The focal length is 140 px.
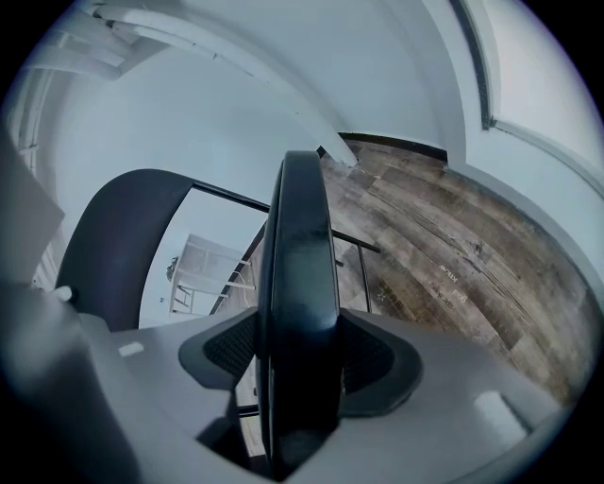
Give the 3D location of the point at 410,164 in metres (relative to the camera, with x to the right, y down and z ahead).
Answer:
(0.615, -0.410, 0.613)

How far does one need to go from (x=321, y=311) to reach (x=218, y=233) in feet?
5.102

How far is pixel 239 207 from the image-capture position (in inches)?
51.72

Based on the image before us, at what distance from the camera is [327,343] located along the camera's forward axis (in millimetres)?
89

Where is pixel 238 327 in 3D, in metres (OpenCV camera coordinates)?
(-0.038, 0.056, 0.079)

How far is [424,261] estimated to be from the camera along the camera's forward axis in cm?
46.6

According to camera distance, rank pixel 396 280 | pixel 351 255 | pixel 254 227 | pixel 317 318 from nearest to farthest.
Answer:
pixel 317 318, pixel 396 280, pixel 351 255, pixel 254 227

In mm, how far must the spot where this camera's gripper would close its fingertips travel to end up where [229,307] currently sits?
2035

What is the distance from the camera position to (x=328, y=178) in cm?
109.3

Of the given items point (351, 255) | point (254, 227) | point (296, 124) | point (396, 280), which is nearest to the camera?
point (396, 280)

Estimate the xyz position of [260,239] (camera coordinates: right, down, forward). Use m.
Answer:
(-0.436, 0.001, 1.600)

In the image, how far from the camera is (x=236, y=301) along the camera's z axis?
1.609m

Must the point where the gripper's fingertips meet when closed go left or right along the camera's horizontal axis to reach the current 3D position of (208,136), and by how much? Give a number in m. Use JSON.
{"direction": "left", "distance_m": 0.700}

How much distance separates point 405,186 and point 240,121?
4.041 feet

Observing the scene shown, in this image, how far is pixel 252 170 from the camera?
1.154m

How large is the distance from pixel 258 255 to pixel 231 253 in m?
0.339

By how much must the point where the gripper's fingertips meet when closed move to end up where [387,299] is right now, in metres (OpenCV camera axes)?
(0.391, 0.203, 0.423)

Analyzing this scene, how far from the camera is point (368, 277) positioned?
62.7 cm

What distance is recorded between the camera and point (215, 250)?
1497 millimetres

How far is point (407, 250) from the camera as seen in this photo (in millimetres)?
532

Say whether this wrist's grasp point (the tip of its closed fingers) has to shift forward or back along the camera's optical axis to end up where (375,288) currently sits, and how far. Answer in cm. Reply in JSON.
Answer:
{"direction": "forward", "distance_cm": 47.9}

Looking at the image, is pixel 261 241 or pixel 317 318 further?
pixel 261 241

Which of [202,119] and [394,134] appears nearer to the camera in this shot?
[394,134]

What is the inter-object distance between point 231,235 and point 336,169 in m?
1.218

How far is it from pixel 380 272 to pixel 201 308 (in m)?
2.626

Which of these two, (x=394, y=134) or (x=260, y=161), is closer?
(x=394, y=134)

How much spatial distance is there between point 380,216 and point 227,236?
142.4 cm
